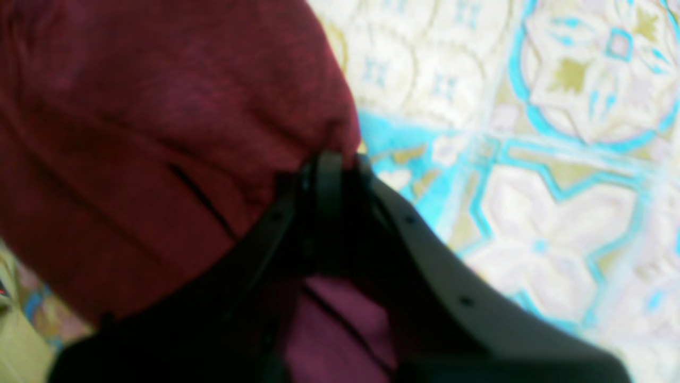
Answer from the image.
Prompt: Estimate how far the surface at (235, 98) lies from the surface at (515, 20) in the physical scene. Roughly is fine.
Response: ~0.11 m

Prompt: Does the surface at (419, 189) sit beyond the 0.08 m mark from the camera? True or false?
Response: true

Prompt: Checking: how far is the surface at (235, 98) from my camera right now? Roughly is fine.
Response: ~0.11 m

Prompt: Now find how far the surface at (411, 88) is from the surface at (405, 163). Roughly is fine.
Response: ~0.03 m

Prompt: Give the depth of the surface at (515, 20) relative to the camera. Roughly is fine.
Response: ~0.11 m

Prompt: how far away is the surface at (631, 319) from the camera in this shot
Roughly is fine.
Response: ~0.14 m

